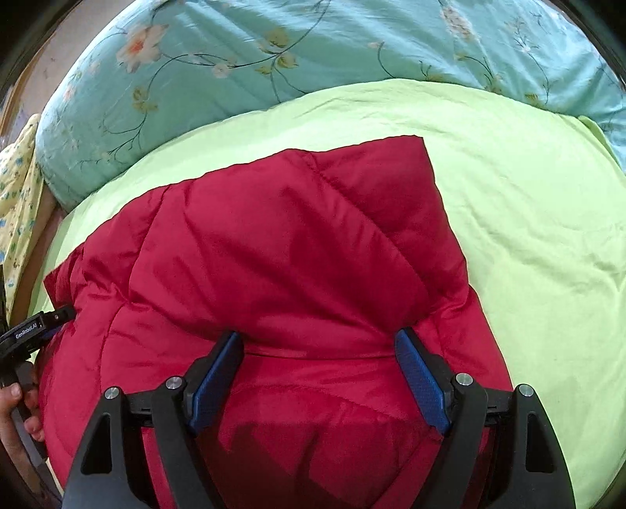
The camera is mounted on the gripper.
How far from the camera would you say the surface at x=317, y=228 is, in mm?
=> 97mm
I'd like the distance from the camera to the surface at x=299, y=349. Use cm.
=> 11.3cm
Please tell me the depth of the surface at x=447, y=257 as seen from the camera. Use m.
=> 0.109m
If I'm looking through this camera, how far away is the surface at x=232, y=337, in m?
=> 0.105m
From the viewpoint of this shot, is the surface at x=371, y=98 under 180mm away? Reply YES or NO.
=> NO
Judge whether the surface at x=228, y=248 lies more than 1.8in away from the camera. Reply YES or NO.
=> YES
